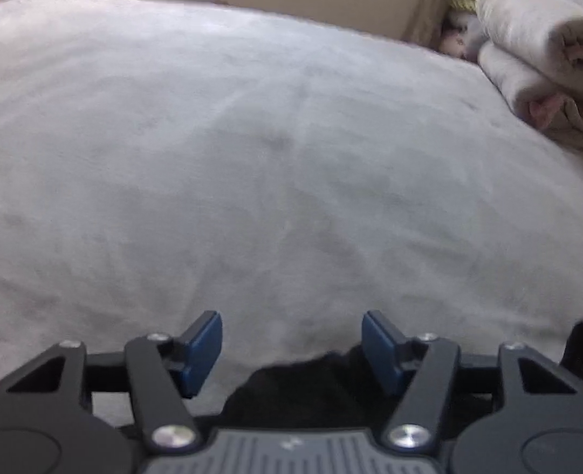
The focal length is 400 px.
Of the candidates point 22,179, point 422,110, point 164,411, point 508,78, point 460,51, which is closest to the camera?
point 164,411

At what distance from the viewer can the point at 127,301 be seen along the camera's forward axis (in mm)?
191

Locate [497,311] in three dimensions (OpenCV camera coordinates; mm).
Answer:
(134, 49, 235)

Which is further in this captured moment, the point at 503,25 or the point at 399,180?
the point at 503,25

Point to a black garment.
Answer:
(307,389)

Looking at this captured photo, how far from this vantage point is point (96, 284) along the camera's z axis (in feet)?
0.636

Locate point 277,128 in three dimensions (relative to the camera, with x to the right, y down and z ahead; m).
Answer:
(-0.014, -0.106, 0.383)

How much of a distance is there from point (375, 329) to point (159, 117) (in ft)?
1.038

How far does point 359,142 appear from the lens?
15.53 inches

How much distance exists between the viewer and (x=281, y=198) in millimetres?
290

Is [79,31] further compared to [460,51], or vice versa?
[460,51]

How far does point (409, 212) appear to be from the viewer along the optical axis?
0.309 metres

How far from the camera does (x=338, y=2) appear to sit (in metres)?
1.800

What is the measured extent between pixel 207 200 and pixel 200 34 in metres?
0.551

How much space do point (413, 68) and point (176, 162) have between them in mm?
634

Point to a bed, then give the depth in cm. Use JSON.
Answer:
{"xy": [187, 146], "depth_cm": 32.5}

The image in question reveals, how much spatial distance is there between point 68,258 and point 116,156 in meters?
0.120

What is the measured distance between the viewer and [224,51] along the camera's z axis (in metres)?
0.599

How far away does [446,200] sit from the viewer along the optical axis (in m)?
0.337
